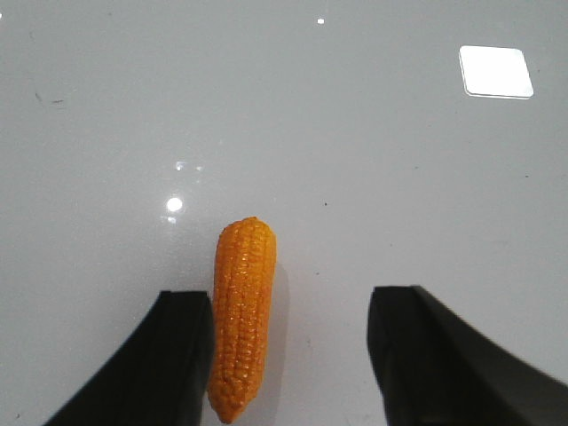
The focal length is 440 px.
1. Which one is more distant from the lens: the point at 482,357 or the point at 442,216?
The point at 442,216.
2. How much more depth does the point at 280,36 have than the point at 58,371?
Roughly 18.2 cm.
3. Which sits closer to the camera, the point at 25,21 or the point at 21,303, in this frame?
The point at 21,303.
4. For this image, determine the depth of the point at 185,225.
Roughly 36.6 cm.
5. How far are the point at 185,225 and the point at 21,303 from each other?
Roughly 13.2 cm.
